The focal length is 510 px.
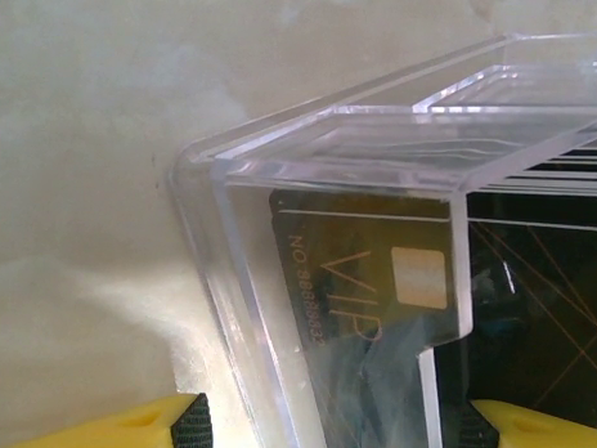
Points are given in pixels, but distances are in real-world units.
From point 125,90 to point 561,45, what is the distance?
0.396ft

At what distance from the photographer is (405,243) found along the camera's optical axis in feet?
0.228

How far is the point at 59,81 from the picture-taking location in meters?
0.074

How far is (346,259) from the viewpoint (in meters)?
0.079

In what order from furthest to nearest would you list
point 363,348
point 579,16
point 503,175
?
point 579,16, point 363,348, point 503,175

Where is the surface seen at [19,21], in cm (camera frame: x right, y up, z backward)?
(-3.7, 2.7, -7.0)

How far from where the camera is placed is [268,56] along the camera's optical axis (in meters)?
0.091

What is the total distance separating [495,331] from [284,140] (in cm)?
5.0

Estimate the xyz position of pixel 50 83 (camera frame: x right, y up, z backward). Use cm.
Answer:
(-3.5, 2.0, -7.4)

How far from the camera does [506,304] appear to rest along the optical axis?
73 mm

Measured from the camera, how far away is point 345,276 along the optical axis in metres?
0.081

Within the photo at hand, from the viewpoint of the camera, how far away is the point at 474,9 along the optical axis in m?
0.118

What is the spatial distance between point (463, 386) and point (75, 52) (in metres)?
0.078

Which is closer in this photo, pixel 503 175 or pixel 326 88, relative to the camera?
pixel 503 175

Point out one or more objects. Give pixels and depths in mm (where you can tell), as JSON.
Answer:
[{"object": "dark grey card marked VIP", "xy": [354, 309], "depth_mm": 83}, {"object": "clear plastic box", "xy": [354, 142]}]

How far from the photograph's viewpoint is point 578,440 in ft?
0.225
